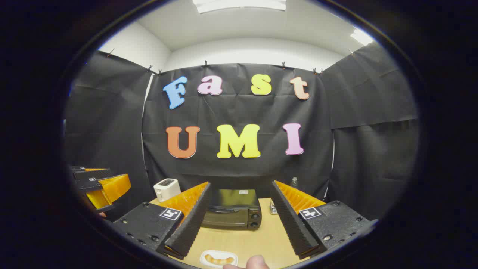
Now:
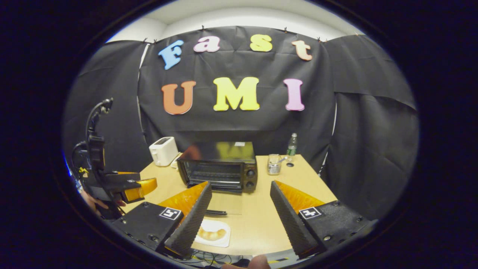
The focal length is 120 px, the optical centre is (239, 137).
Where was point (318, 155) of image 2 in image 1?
[319, 190]
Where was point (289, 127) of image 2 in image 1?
[289, 170]
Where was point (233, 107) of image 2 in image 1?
[236, 155]
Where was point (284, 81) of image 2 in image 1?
[283, 126]
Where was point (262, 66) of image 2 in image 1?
[262, 111]
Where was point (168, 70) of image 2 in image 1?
[173, 110]
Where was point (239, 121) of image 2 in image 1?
[242, 168]
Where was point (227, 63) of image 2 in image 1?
[230, 109]
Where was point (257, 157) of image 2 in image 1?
[260, 200]
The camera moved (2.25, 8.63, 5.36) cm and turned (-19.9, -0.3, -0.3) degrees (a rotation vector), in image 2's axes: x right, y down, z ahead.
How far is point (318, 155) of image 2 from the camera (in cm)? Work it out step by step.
Match in image 1: (319, 190)
Lens distortion: too large to triangulate
Depth by eye ~ 102.1 cm
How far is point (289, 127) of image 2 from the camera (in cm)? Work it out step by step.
Match in image 1: (289, 170)
Lens distortion: too large to triangulate
Depth by eye ~ 94.7 cm
